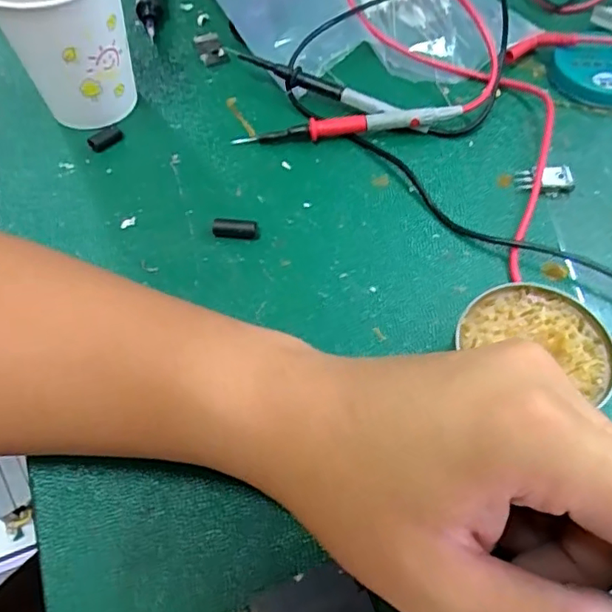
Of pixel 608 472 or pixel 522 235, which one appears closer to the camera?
pixel 608 472

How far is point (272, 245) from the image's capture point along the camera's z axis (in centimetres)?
30.3

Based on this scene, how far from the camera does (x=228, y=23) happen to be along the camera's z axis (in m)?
0.40

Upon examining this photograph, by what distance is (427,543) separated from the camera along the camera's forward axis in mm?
154

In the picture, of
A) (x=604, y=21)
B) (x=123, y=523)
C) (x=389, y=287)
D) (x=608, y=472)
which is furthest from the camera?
(x=604, y=21)

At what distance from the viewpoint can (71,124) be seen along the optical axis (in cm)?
35.1

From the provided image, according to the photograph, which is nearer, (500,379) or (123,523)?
(500,379)

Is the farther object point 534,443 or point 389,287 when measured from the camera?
point 389,287

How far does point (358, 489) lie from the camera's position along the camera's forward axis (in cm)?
16.0

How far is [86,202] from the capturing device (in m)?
0.32

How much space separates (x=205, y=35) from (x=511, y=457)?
1.176ft

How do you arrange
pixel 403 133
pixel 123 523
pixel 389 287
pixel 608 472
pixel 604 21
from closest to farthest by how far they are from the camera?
1. pixel 608 472
2. pixel 123 523
3. pixel 389 287
4. pixel 403 133
5. pixel 604 21

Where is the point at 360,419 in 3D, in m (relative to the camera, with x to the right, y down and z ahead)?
(0.015, 0.032, 0.165)

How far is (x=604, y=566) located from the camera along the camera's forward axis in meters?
0.16

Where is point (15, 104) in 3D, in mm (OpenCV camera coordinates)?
(-186, -129, 373)

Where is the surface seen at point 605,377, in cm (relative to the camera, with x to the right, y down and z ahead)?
(11.9, 2.8, 23.1)

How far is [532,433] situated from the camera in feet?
0.46

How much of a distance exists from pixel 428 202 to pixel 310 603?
204 millimetres

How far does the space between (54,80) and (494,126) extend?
0.831 ft

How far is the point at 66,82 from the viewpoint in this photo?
0.32 m

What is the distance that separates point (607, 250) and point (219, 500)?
22.4cm

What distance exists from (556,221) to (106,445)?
0.24m

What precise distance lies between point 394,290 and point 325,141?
4.32 inches
